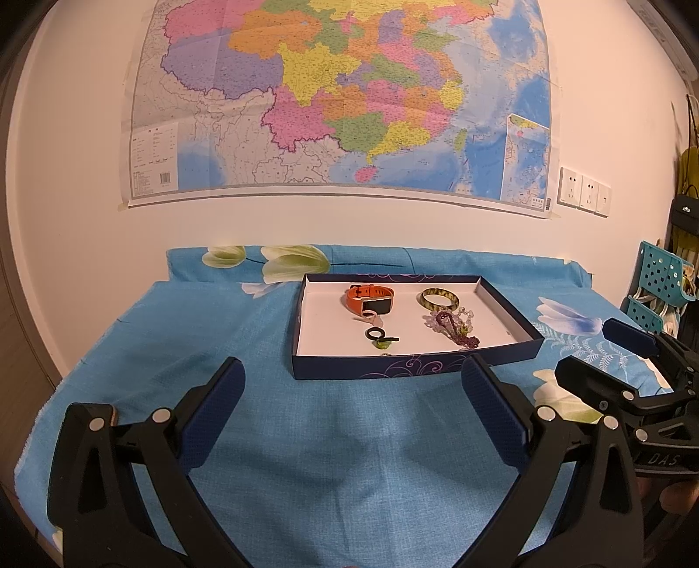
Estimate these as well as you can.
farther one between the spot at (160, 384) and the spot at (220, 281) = spot at (220, 281)
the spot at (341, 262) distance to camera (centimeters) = 47
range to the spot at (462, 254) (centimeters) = 49
